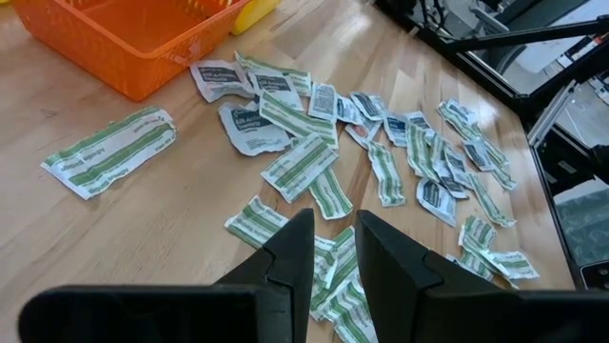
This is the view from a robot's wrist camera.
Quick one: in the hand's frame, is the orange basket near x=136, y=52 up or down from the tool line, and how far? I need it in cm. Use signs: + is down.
-6.1
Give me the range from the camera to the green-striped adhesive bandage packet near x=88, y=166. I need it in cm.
19.2
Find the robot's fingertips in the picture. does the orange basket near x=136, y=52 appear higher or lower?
higher
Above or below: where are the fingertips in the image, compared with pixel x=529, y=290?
above
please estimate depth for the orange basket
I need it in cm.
18.5
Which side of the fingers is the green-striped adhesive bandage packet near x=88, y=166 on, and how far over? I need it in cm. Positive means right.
-14.8
